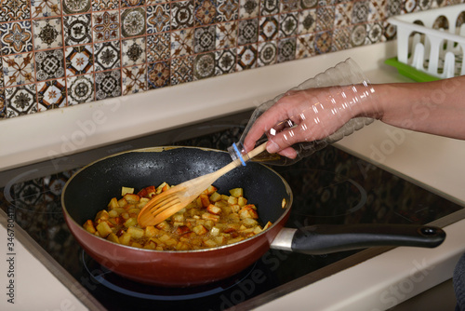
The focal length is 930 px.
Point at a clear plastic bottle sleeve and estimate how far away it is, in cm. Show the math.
Location: (339, 100)
Edge pixels: (233, 159), (367, 79)
Apparent size = sqrt((367 - 233)^2 + (159 - 79)^2) = 156 px
Real size: about 19.9 cm
Distance = focal length * real size / apparent size = 930 * 19.9 / 156 = 118.6 cm
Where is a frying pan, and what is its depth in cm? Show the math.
Location: (220, 258)
Edge pixels: (61, 202), (441, 241)
Apparent size = sqrt((441 - 61)^2 + (241 - 202)^2) = 382 px
Real size: about 42.9 cm
Distance = focal length * real size / apparent size = 930 * 42.9 / 382 = 104.4 cm
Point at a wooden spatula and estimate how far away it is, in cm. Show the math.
Location: (185, 193)
Edge pixels: (138, 221), (265, 144)
Apparent size = sqrt((265 - 138)^2 + (221 - 144)^2) = 149 px
Real size: about 18.0 cm
Distance = focal length * real size / apparent size = 930 * 18.0 / 149 = 112.3 cm
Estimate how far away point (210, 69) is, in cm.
146.9
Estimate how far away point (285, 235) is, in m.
1.059
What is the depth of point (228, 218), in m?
1.180
